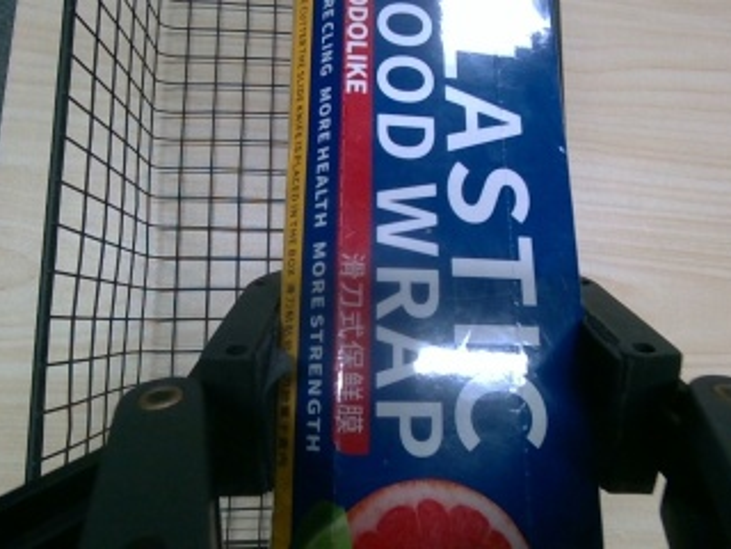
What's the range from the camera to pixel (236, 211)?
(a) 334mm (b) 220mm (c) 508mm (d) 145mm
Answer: (b) 220mm
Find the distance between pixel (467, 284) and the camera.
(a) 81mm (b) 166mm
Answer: (a) 81mm
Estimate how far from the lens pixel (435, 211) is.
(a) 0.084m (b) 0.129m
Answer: (a) 0.084m
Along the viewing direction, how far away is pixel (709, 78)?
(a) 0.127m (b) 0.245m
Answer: (b) 0.245m
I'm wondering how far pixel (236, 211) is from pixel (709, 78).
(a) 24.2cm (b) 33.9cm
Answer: (a) 24.2cm
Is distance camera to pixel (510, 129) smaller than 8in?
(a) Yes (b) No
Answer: (a) Yes
